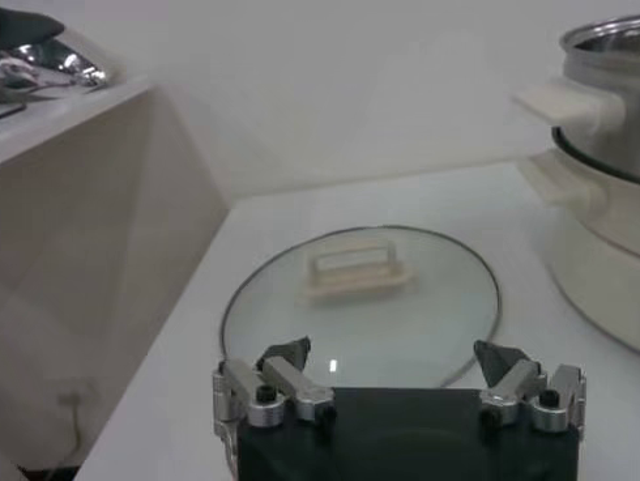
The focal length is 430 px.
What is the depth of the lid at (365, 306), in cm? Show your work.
Real span ≈ 27.8 cm
Edges: (229, 304), (499, 308)
Span in the image = √((499 - 229)² + (308 - 304)²) = 270 px
Distance = focal length · real span / span in the image = 430 · 27.8 / 270 = 44.3 cm
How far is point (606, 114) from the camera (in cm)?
26.5
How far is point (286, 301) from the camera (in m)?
0.454
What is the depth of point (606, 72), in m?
0.267
